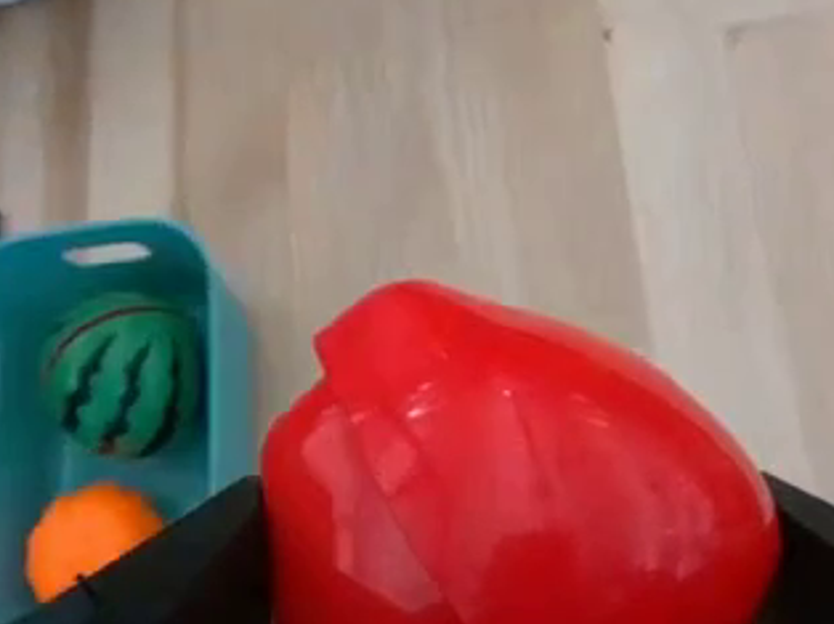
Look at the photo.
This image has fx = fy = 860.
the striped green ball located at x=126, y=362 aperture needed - 5.2 cm
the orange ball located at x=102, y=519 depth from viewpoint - 30.3 cm
